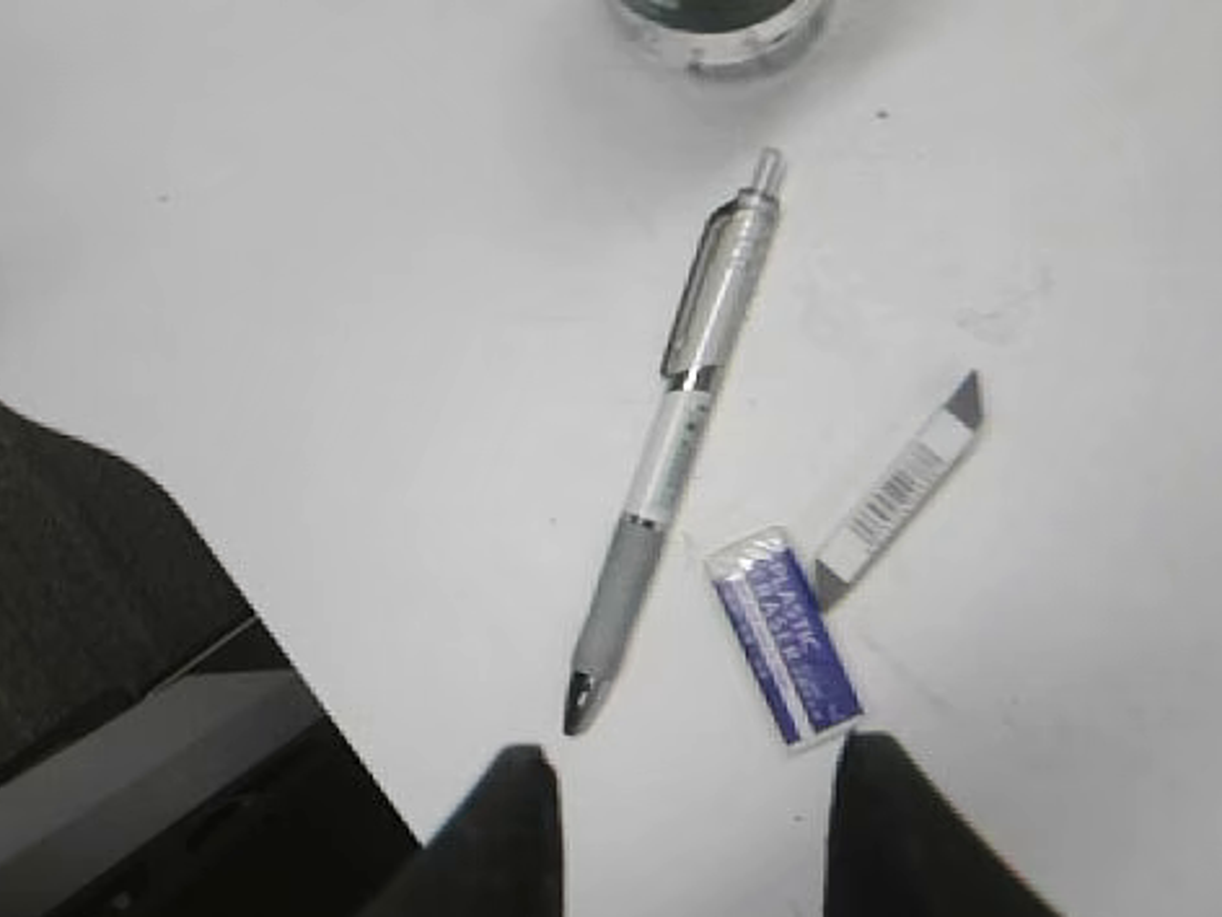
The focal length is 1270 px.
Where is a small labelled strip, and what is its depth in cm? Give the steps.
Pixel: (899, 477)
Opposite edges: (815, 593), (983, 396)
Size in the image = sqrt((983 - 815)^2 + (593 - 396)^2) = 259 px
Physical size: about 6.0 cm
Distance = focal length * physical size / size in the image = 1270 * 6.0 / 259 = 29.4 cm
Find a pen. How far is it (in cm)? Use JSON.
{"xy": [674, 441], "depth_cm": 29.7}
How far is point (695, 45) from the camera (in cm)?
28.1
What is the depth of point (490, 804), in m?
0.102
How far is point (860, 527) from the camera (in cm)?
29.5
